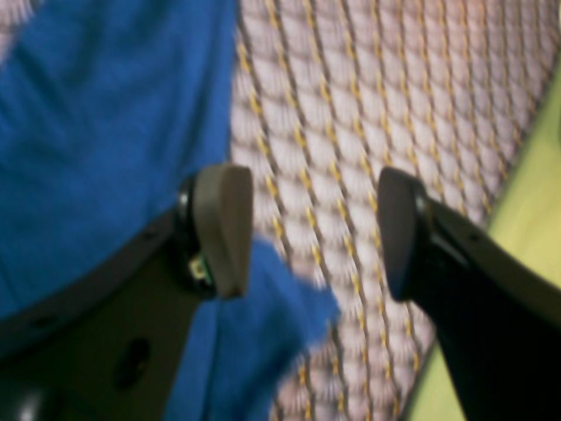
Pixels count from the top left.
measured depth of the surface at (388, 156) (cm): 26
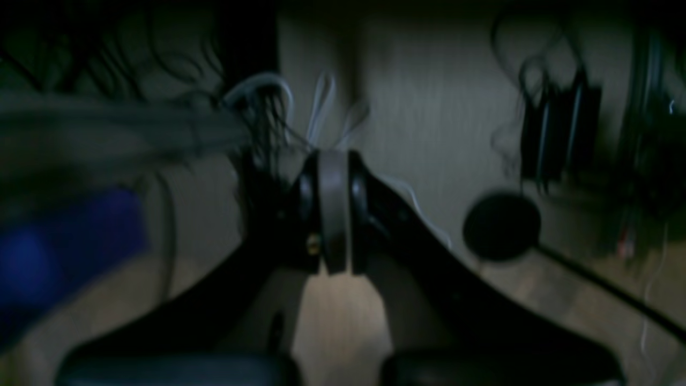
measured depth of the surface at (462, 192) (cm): 30
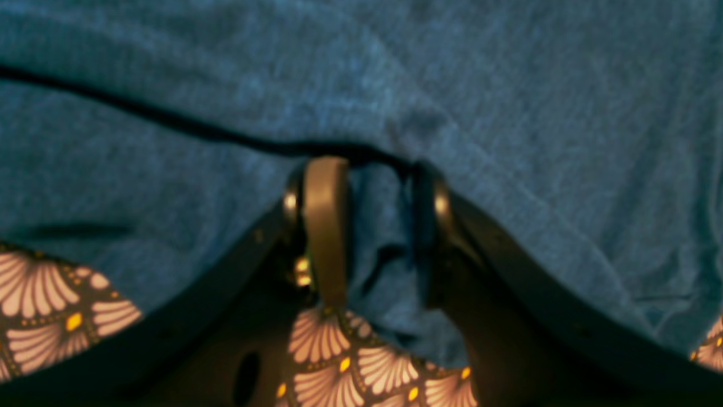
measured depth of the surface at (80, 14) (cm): 10
